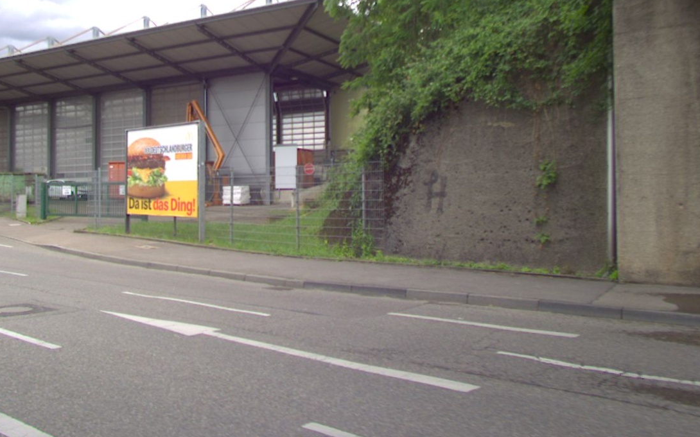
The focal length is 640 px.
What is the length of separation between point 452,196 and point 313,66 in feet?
93.0

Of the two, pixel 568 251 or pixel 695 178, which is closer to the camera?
pixel 695 178

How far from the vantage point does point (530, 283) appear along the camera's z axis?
9962 millimetres

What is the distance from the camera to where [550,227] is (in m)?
11.7

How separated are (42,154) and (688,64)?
47120mm

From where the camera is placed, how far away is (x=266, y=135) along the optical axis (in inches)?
1494

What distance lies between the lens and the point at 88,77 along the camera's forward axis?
4132 centimetres

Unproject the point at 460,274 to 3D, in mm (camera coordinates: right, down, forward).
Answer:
(1776, 887, 11099)

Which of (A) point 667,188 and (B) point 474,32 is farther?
(B) point 474,32

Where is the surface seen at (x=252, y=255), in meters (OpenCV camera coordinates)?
(-2.19, 0.82, 14.26)

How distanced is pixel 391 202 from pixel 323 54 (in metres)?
25.2

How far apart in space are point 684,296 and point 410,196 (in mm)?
5160

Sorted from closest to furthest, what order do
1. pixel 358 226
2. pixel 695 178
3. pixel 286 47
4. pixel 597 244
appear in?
pixel 695 178, pixel 597 244, pixel 358 226, pixel 286 47

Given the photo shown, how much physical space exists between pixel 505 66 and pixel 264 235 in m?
8.22

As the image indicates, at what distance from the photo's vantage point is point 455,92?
12719 millimetres

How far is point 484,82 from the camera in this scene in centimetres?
1237

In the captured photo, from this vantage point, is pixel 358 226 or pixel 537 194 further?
pixel 358 226

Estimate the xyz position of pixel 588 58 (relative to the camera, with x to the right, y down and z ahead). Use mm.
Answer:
(3814, -2543, 10902)

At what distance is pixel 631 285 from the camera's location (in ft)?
32.6

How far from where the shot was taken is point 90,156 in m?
45.0

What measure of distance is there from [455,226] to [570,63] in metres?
3.48

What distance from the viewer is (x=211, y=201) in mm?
17333

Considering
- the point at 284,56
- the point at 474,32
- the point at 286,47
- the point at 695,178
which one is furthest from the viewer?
the point at 284,56
